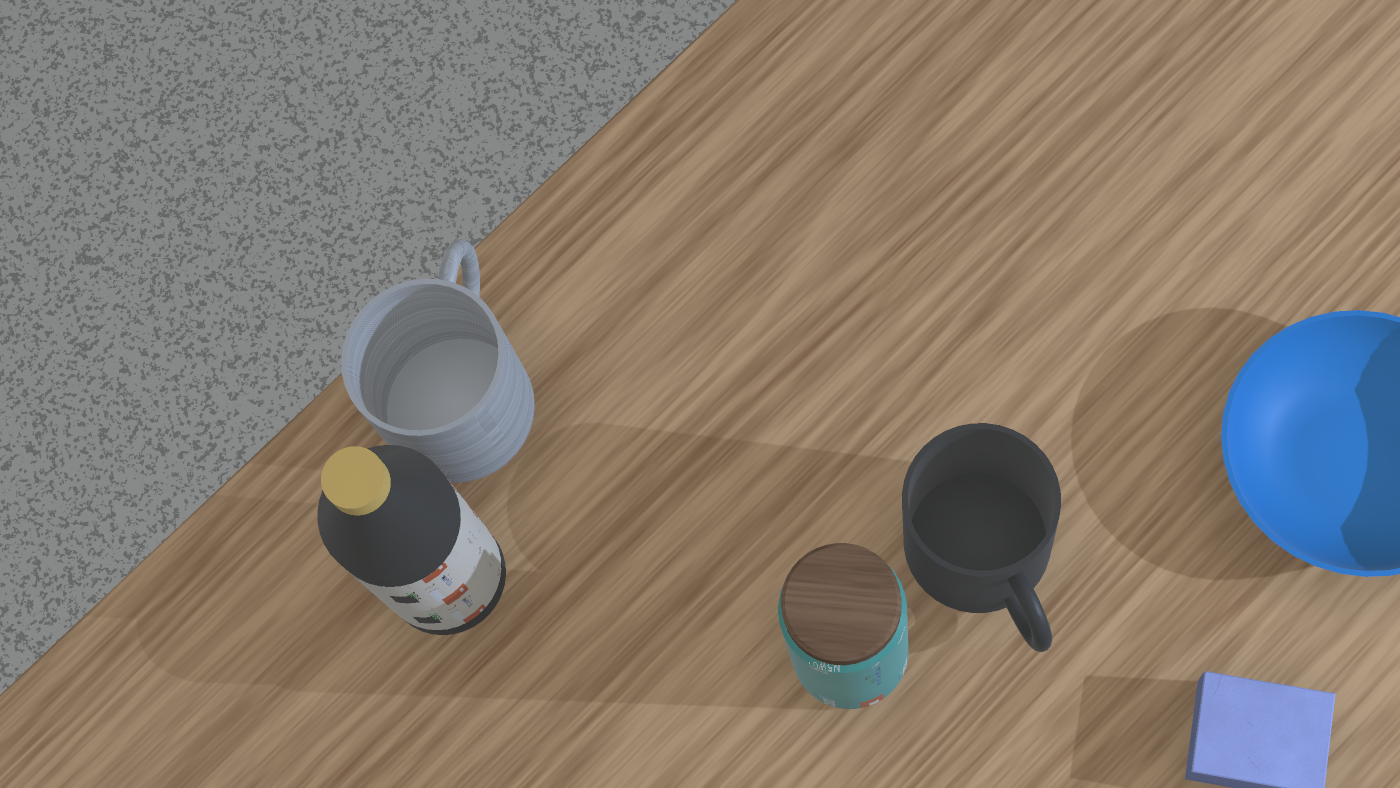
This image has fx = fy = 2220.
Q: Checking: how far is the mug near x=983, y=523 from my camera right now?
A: approx. 120.4 cm
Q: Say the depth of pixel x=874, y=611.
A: approx. 106.2 cm
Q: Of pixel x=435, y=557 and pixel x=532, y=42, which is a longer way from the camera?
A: pixel x=532, y=42
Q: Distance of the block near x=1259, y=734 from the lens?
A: approx. 113.0 cm
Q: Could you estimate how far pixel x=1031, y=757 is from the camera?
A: approx. 116.9 cm
